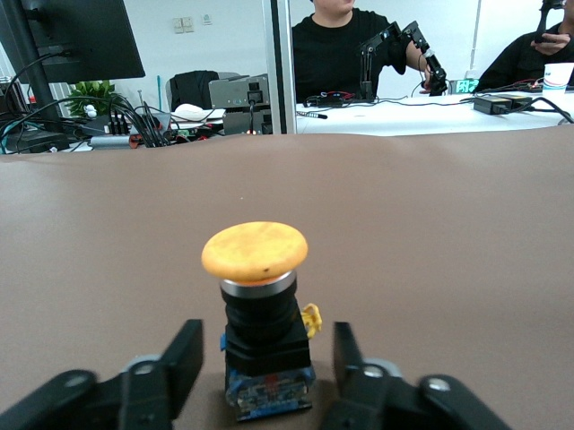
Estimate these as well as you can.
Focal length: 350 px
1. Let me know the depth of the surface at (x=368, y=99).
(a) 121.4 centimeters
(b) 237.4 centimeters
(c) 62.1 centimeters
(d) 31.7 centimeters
(a)
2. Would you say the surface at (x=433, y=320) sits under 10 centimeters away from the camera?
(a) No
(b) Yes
(a)
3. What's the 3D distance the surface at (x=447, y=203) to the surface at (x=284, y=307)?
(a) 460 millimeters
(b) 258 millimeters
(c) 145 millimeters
(b)
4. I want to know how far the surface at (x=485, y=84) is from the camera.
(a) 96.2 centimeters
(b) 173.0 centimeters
(b)
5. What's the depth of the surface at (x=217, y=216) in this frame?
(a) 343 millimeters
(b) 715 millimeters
(a)
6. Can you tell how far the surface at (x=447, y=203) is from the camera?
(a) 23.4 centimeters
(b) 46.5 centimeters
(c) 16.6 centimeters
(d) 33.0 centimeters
(d)
